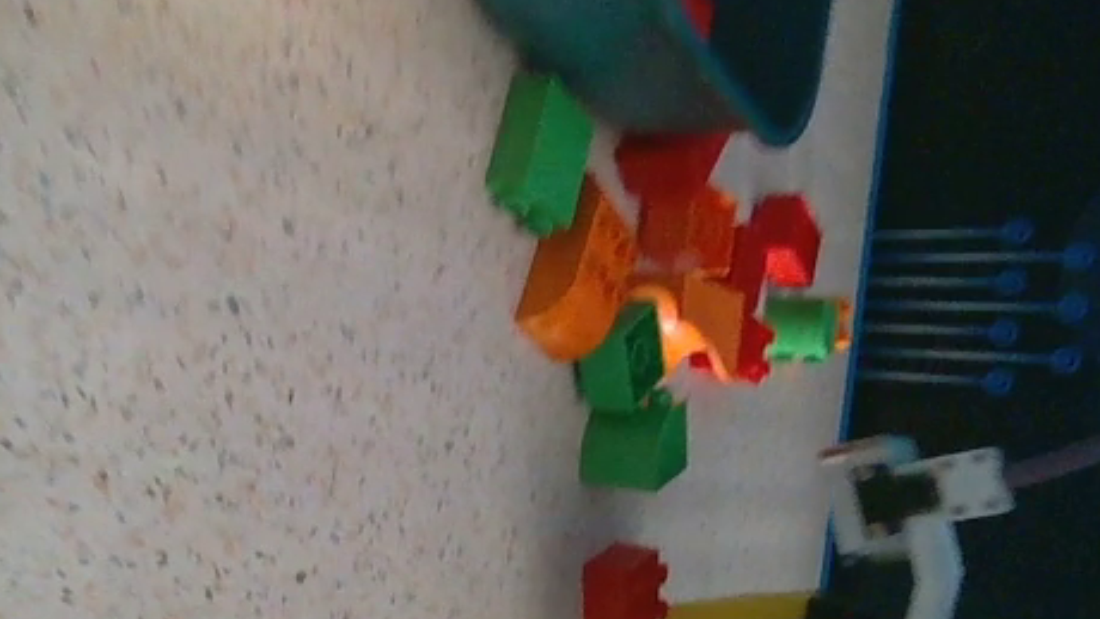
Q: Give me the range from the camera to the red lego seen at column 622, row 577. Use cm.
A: Depth: 36.6 cm.
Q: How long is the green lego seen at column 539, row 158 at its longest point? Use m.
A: 0.046 m.
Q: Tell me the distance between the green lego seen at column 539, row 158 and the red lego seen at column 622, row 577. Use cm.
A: Around 16.6 cm, point to point.
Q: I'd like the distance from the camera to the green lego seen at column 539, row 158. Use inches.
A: Approximately 11.5 in.
